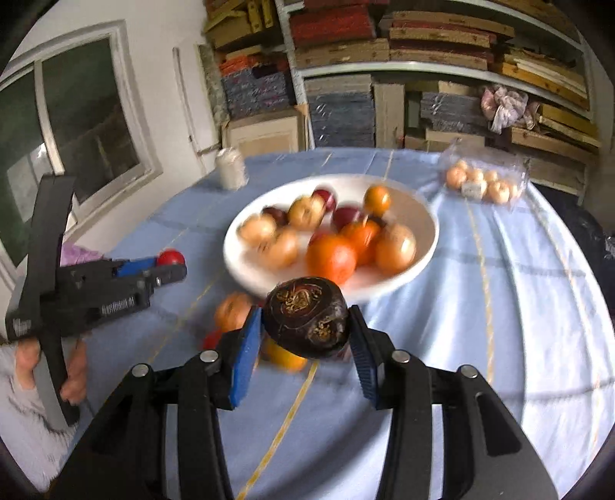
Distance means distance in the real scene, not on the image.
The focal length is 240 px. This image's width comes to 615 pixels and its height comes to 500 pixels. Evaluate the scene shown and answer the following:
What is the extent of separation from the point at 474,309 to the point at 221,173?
1.702 ft

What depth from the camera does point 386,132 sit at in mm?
1162

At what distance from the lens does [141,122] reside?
1011mm

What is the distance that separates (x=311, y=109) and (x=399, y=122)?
1.712 ft

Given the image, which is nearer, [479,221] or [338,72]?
[479,221]

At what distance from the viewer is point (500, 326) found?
0.157 metres

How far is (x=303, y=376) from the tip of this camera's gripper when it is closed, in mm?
76

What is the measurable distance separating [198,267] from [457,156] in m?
0.490

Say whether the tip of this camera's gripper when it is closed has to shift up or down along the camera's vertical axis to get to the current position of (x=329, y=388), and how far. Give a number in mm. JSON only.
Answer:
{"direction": "down", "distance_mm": 68}

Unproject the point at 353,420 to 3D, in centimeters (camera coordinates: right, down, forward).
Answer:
(3.5, 12.0, 13.6)

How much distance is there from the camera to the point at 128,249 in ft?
1.263

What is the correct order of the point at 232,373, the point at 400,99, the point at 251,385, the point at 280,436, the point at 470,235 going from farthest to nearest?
the point at 400,99, the point at 470,235, the point at 251,385, the point at 280,436, the point at 232,373

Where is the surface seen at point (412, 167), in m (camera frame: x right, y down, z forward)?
(0.238, -0.189, 0.456)

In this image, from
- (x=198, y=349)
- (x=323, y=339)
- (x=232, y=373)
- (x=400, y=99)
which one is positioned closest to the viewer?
(x=232, y=373)

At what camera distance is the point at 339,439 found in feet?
0.415

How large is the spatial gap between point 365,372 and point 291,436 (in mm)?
108

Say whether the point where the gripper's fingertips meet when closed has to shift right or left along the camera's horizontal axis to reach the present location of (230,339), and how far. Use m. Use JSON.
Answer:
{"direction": "left", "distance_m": 0.032}

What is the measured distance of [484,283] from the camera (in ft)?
0.652

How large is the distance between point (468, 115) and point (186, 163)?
1713mm

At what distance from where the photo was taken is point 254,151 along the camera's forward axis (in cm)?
141.5

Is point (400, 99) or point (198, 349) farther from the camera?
point (400, 99)

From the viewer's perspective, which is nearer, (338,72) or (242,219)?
(242,219)

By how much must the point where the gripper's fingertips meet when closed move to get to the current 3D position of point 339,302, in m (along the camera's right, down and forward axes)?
(0.017, -0.012, -0.014)

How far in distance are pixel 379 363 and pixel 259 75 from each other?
1779mm

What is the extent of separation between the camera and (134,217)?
1090 millimetres

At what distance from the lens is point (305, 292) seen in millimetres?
122

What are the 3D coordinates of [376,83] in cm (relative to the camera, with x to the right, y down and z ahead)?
(39.8, -93.1, 100.8)
